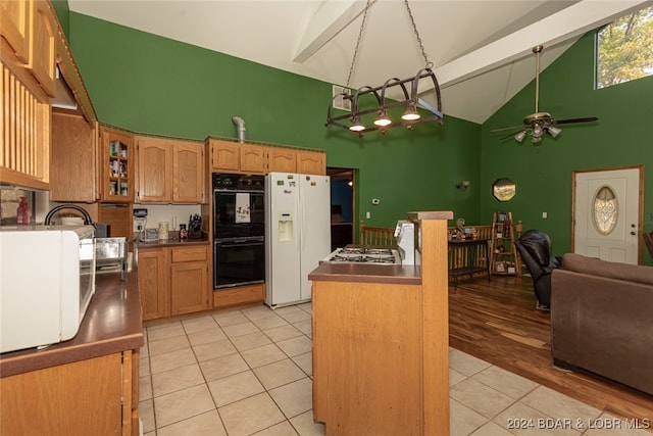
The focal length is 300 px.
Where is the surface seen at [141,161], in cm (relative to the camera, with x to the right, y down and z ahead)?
(-219, -66, 353)

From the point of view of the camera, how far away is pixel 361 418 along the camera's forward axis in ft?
5.60

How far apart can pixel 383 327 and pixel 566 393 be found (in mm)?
1647

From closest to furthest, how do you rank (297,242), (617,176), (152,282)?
(152,282) → (297,242) → (617,176)

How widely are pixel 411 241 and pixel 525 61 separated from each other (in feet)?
19.9

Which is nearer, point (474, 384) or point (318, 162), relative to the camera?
point (474, 384)

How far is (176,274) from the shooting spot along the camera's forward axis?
3.58 m

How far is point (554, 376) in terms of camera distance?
7.84ft

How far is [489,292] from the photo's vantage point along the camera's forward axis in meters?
4.83

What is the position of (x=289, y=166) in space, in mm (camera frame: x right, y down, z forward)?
(-548, -751, 4387)

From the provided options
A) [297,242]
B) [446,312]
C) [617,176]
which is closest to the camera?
[446,312]

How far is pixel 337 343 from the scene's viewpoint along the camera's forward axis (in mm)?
1737

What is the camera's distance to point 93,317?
3.82 feet

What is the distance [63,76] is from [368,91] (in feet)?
6.01

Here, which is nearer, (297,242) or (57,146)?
(57,146)

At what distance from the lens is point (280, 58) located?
4555mm

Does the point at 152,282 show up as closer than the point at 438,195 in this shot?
Yes

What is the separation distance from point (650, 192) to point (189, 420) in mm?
7151

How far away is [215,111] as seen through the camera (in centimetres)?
426

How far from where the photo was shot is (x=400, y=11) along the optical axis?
13.5 feet

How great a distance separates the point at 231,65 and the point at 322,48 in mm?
1418

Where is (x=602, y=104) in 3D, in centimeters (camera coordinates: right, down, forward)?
(502, -206, 543)

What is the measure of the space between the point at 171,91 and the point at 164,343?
313 centimetres
